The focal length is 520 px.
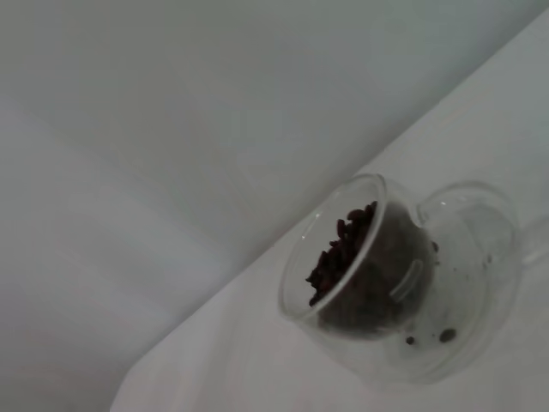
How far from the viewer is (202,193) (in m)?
0.522

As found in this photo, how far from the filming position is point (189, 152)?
493 mm

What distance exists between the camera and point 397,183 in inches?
14.38

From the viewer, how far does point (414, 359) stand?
23.7 cm

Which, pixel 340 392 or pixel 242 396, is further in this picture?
pixel 242 396

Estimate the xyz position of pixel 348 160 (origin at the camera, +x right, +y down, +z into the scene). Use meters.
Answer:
(0.061, -0.042, 0.463)

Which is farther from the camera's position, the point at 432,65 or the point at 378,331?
the point at 432,65

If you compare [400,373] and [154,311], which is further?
[154,311]

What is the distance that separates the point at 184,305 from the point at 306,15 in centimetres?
39.1

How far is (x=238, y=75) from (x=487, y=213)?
0.821 ft

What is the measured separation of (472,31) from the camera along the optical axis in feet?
1.219

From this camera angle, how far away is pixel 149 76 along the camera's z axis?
0.450 m

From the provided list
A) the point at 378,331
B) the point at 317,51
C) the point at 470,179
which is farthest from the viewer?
the point at 317,51

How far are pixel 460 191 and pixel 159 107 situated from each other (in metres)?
0.287

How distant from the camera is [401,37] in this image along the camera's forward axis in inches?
15.24

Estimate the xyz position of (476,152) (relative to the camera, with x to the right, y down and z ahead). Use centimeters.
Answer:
(11.2, -3.2, 30.1)

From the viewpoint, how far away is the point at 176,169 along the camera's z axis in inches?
20.03

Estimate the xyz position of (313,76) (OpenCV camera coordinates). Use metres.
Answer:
(0.026, -0.106, 0.421)

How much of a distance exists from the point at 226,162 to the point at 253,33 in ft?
0.422

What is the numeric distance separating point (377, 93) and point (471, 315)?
0.237 metres

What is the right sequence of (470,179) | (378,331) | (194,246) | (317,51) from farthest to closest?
1. (194,246)
2. (317,51)
3. (470,179)
4. (378,331)

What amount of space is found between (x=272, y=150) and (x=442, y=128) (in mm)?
167

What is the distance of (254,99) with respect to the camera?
0.444 m
